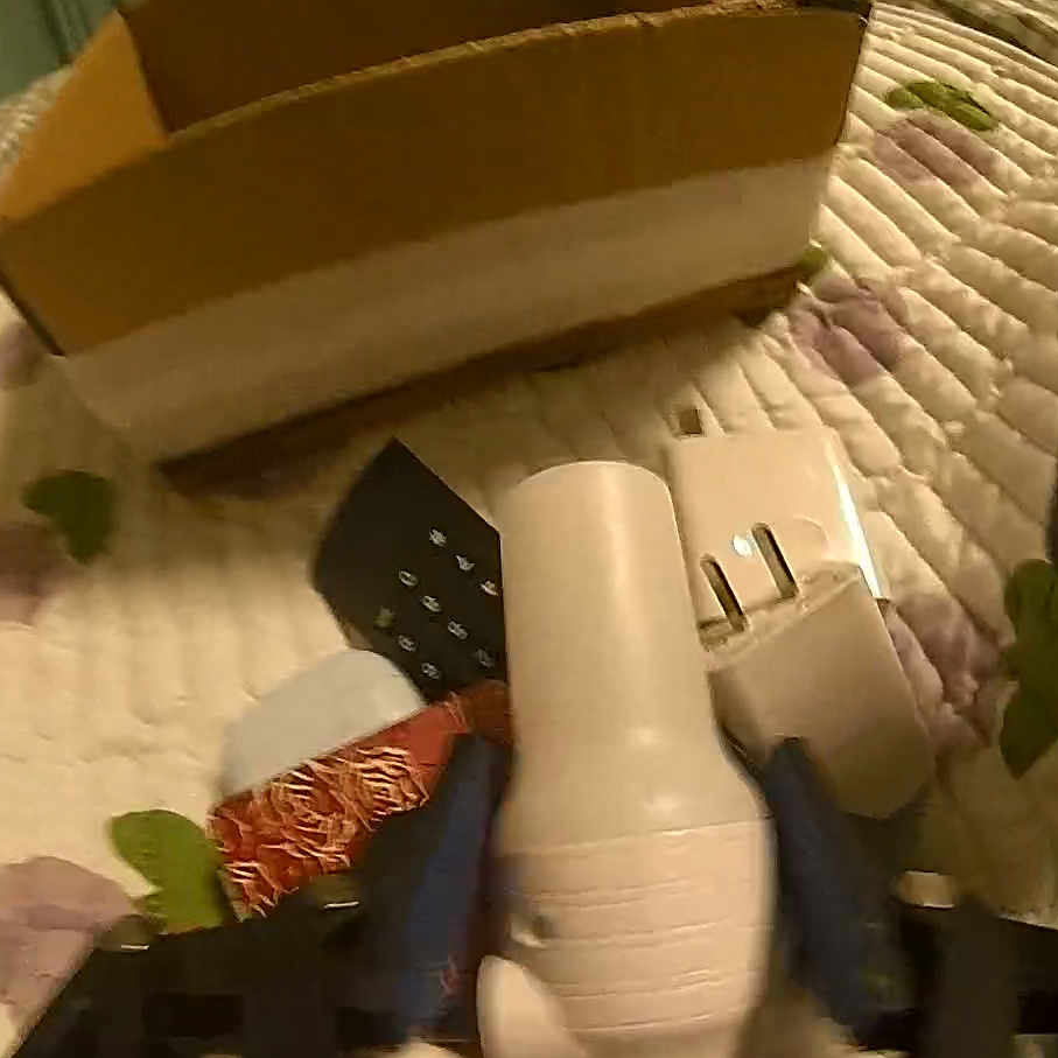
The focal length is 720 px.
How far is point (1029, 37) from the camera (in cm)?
21.6
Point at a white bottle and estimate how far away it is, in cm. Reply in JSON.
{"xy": [637, 873], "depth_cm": 8.7}
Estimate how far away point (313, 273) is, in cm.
13.7
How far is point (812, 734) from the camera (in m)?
0.13
